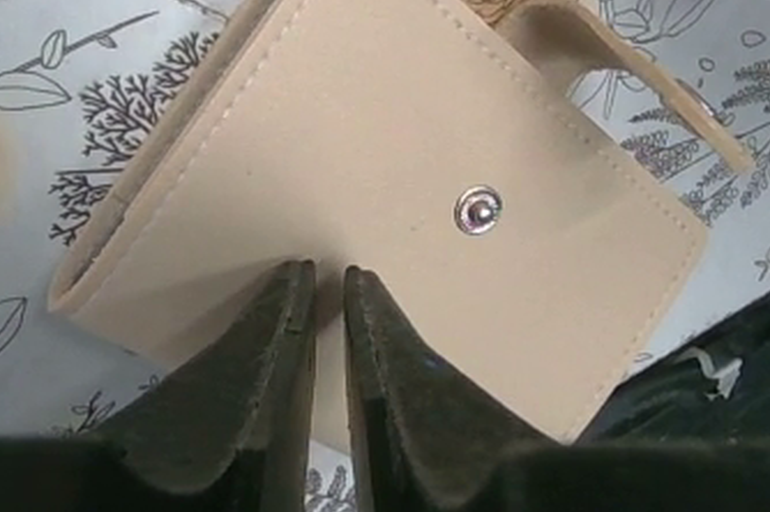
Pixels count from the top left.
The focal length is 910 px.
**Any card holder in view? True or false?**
true

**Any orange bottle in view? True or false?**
false

